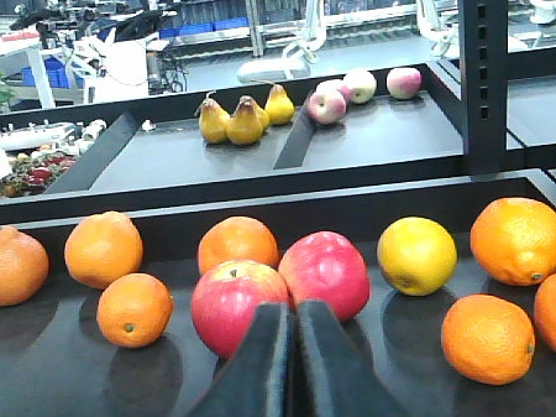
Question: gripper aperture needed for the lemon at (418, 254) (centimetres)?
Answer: 8.2 centimetres or so.

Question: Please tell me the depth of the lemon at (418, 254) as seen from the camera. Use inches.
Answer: Around 24.9 inches.

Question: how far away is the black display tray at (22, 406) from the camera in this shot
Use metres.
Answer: Looks like 0.586 metres.

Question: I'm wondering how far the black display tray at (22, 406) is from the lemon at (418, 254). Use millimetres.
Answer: Just about 412 millimetres.

